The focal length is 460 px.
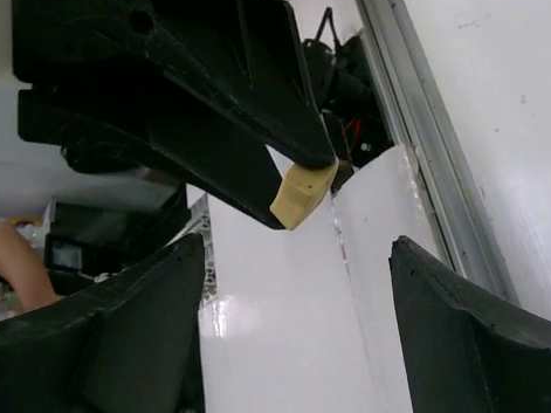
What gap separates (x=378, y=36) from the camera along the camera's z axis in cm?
64.0

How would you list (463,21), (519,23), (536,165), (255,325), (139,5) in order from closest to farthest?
(139,5)
(536,165)
(519,23)
(463,21)
(255,325)

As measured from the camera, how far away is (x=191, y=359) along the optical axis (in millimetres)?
964

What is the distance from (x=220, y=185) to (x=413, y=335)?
0.103 meters

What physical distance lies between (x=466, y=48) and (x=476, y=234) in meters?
0.219

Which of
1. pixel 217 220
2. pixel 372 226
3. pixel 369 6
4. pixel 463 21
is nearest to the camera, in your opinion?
pixel 463 21

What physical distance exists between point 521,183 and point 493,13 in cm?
20.0

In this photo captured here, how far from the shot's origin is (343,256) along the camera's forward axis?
639 mm

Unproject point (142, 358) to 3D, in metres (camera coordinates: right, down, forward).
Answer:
(-0.028, 0.032, 0.100)

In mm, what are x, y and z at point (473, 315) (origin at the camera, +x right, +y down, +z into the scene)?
(36, 20, 80)

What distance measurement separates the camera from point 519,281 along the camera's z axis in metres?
0.429

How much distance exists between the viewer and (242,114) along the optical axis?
0.535ft

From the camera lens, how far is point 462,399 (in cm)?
7.5

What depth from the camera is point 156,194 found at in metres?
2.965

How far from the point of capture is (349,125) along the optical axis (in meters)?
0.643

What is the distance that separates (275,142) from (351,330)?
19.40 inches

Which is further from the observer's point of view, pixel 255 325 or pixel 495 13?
pixel 255 325

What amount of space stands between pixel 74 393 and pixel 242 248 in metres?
0.793

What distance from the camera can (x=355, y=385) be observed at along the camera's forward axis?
589mm

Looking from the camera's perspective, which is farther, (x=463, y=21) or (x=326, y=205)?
(x=326, y=205)

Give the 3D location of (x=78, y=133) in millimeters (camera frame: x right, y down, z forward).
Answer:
(-81, -30, 196)

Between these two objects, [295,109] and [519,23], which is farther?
[519,23]

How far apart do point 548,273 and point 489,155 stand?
136 millimetres
